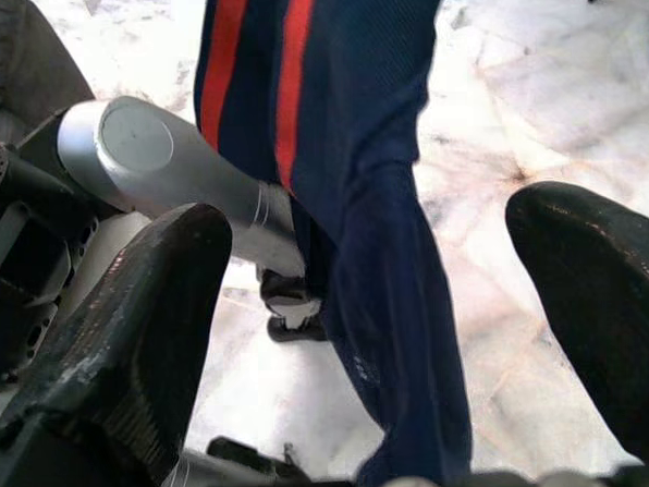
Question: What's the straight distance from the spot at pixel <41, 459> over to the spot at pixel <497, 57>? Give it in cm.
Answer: 136.3 cm.

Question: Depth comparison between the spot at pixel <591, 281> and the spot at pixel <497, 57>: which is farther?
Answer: The spot at pixel <497, 57>.

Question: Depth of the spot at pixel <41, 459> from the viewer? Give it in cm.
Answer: 6.2 cm.

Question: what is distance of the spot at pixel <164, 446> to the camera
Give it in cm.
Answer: 7.0 cm.

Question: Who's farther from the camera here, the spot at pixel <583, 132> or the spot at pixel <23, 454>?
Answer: The spot at pixel <583, 132>.

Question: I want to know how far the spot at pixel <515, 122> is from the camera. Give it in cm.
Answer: 108.1 cm.

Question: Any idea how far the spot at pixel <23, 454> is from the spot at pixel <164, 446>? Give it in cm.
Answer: 1.9 cm.

